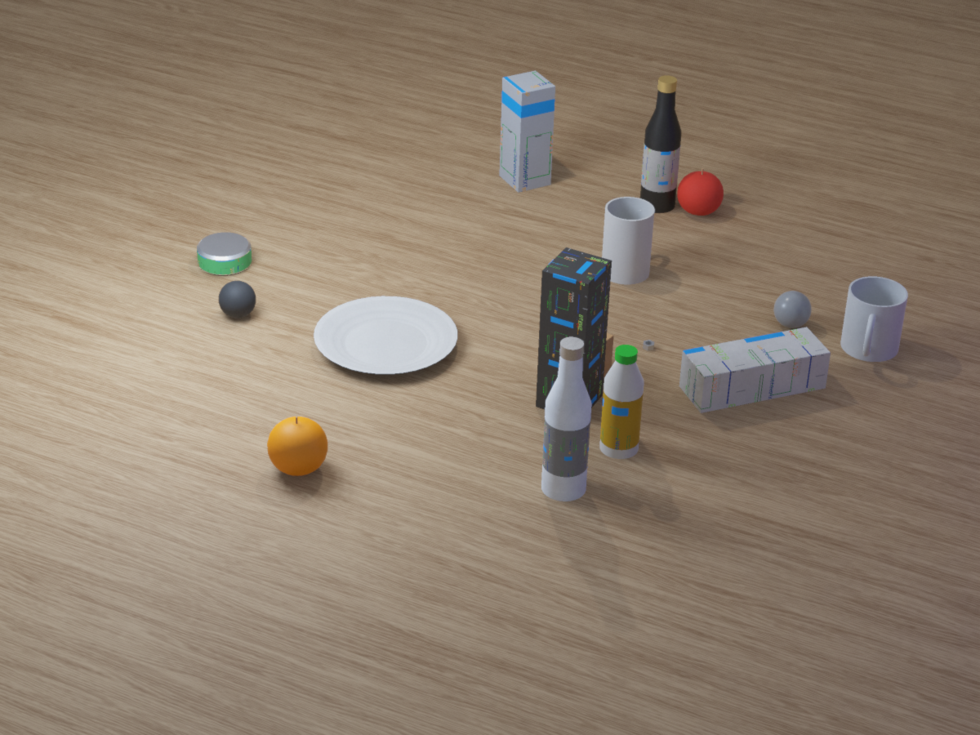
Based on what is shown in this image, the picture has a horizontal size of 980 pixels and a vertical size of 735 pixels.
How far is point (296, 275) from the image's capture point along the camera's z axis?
3.010 m

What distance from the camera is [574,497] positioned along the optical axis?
2.546m

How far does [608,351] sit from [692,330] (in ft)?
0.639

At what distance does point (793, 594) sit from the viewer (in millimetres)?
2398

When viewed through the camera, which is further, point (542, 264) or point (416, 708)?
point (542, 264)

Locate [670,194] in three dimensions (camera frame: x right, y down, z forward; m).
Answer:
(0.300, -0.288, 3.193)

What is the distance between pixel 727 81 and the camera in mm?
3643

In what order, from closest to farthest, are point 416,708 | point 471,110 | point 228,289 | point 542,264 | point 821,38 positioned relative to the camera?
point 416,708 < point 228,289 < point 542,264 < point 471,110 < point 821,38

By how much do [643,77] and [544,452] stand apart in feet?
4.341

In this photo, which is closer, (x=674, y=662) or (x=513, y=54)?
(x=674, y=662)

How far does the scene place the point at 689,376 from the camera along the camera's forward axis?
2736mm

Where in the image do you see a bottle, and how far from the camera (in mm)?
[621,405], 2577 mm

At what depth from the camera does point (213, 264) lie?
9.803ft

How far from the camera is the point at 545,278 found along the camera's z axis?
2.604m

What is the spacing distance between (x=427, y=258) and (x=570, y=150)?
45.6 centimetres

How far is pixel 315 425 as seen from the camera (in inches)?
100.72

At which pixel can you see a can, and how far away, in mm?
(224, 254), 2990 mm

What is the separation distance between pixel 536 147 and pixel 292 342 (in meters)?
0.624

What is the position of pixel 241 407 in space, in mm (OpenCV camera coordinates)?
(-352, 56, 2707)
